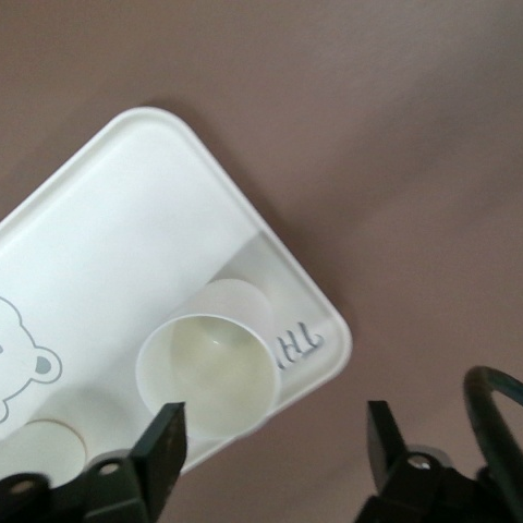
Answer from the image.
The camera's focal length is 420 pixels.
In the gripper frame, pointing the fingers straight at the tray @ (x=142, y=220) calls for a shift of 10cm to the left and 7cm up.
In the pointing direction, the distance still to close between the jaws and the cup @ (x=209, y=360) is 13cm.
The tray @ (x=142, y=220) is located 17cm from the end effector's fingertips.
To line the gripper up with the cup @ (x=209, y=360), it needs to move 5cm to the left.
